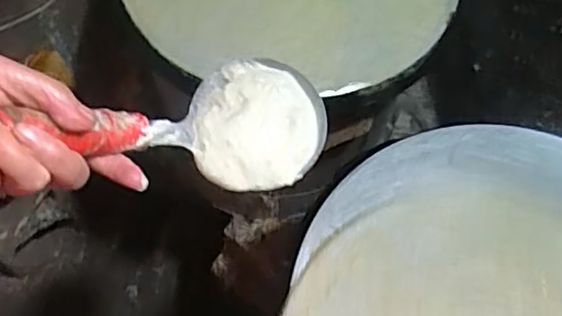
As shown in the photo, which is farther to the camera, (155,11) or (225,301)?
(225,301)

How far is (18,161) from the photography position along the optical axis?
0.32 metres

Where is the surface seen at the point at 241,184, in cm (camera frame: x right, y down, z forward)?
(-2.8, 1.7, 43.0)

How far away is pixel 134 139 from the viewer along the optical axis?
1.260 ft

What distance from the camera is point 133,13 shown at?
0.65 m

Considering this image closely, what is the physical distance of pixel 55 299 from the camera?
1459 millimetres

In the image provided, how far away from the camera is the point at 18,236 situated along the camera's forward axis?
125.2cm

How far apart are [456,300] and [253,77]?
272mm

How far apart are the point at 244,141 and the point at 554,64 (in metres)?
0.83

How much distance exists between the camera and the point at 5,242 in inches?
48.38

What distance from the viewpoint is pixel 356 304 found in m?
0.55

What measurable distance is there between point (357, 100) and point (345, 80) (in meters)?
0.03

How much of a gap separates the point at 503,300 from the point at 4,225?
3.238ft

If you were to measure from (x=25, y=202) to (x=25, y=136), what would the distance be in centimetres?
95.6

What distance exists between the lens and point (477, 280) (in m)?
0.56

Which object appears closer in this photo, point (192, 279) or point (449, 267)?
point (449, 267)

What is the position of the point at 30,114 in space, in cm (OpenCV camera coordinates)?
(-13.8, -2.4, 33.4)

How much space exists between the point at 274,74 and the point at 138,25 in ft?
0.84

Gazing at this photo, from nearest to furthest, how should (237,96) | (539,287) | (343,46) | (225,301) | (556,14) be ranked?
(237,96) < (539,287) < (343,46) < (556,14) < (225,301)

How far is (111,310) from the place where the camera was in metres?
1.46

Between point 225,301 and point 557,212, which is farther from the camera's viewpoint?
point 225,301

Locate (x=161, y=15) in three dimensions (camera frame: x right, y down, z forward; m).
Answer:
(-0.130, -0.156, 0.655)

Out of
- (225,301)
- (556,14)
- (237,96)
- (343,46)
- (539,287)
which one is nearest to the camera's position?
(237,96)
